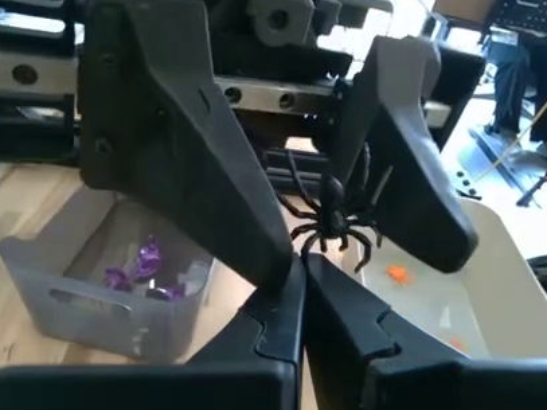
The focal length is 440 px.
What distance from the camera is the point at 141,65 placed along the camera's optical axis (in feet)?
0.345

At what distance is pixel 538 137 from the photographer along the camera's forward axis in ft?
8.816

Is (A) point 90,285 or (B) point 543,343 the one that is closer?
(A) point 90,285

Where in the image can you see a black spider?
(333, 218)

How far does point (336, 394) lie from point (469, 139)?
10.003ft

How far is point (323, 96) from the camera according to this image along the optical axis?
155 mm

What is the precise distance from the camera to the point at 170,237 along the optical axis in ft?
1.387

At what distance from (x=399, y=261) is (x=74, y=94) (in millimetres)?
388

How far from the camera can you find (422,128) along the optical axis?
0.126 metres

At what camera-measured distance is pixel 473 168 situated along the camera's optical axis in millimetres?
2527

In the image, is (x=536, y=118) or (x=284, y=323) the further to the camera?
(x=536, y=118)

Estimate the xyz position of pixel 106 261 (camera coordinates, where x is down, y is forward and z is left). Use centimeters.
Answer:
(5.0, 38.5, 14.8)

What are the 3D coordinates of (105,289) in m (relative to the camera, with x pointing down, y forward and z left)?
(0.052, 0.269, 0.104)

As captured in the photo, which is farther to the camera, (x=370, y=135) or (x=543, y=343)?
(x=543, y=343)

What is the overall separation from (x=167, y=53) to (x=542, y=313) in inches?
13.54

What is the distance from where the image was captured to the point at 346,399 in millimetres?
69

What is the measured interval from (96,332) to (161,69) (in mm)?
252

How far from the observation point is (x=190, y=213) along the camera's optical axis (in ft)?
0.345
